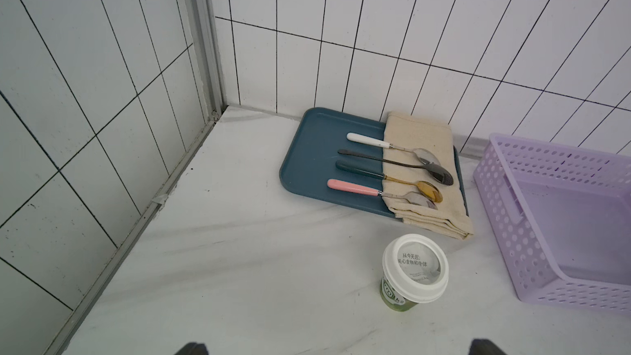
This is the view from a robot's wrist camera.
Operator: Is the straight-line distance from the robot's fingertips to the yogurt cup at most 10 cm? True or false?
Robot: False.
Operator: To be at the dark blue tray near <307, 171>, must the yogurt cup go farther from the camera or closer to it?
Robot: farther
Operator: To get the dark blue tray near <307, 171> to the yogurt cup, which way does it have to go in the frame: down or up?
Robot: down
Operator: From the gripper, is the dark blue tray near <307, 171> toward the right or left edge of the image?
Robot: left
